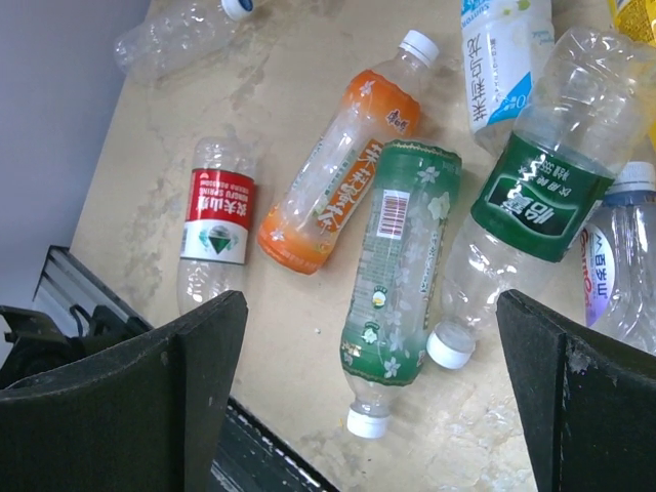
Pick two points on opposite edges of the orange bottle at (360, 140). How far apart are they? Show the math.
Physical size ≈ 21.5 cm
Edges: (282, 265), (426, 37)
Apparent size = sqrt((426 - 282)^2 + (265 - 37)^2) = 270 px
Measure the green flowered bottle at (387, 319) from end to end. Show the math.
Physical size ≈ 21.6 cm
Edges: (364, 437), (424, 143)
Apparent size = sqrt((424 - 364)^2 + (437 - 143)^2) = 300 px
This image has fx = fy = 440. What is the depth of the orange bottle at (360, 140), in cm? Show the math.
Distance from the camera = focal length * physical size / apparent size = 440 * 21.5 / 270 = 35.0 cm
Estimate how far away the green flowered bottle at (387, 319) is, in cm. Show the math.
Distance from the camera = focal length * physical size / apparent size = 440 * 21.6 / 300 = 31.7 cm
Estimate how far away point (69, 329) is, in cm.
64.6
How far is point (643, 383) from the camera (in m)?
0.071
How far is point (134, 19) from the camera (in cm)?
68.3
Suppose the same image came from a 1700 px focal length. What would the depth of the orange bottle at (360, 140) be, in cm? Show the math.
Distance from the camera = focal length * physical size / apparent size = 1700 * 21.5 / 270 = 135.4 cm
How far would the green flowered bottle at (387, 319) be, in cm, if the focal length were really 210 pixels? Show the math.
Distance from the camera = focal length * physical size / apparent size = 210 * 21.6 / 300 = 15.1 cm
